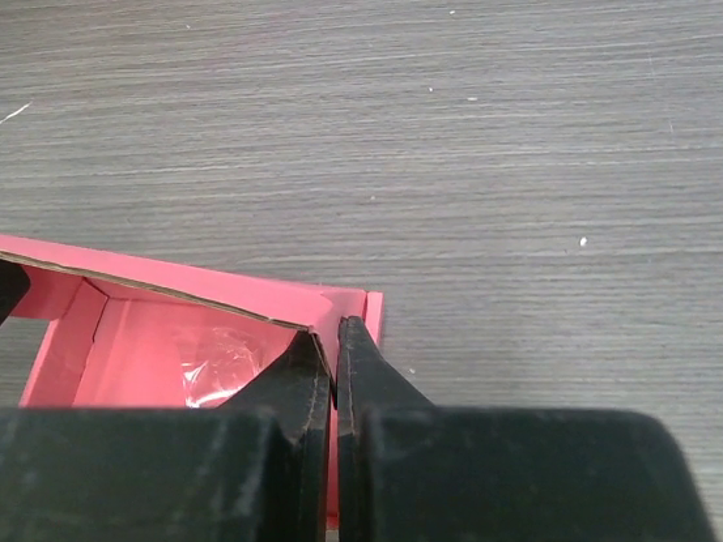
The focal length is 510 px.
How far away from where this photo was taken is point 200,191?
0.247 metres

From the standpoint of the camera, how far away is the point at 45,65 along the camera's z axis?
11.63 inches

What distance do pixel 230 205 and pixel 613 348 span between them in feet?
0.574

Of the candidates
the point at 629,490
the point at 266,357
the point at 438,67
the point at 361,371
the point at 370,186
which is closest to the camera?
the point at 629,490

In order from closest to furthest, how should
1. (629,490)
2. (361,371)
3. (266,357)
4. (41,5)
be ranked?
(629,490)
(361,371)
(266,357)
(41,5)

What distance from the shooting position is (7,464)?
32 millimetres

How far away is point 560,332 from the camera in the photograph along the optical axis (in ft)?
0.663

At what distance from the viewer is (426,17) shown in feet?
0.925

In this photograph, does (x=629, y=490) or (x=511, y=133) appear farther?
(x=511, y=133)

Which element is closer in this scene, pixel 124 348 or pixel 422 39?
pixel 124 348

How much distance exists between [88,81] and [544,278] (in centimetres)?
26.9

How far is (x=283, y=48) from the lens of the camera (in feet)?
0.926

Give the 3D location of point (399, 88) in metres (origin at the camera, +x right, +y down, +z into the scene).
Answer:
(0.019, -0.094, 0.262)

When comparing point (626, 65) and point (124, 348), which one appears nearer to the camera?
point (124, 348)

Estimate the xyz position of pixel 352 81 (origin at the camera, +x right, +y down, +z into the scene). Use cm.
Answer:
(-0.5, -10.0, 26.7)

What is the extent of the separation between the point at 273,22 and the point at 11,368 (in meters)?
0.226

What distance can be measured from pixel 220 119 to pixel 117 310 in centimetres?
11.1

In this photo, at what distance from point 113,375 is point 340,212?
0.395 feet

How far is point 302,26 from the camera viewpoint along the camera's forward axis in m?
0.288

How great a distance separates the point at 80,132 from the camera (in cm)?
27.0

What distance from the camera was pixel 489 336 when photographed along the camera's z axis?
0.204 m

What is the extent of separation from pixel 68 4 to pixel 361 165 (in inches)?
9.26

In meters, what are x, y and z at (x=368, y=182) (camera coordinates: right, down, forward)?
(0.003, -0.042, 0.240)
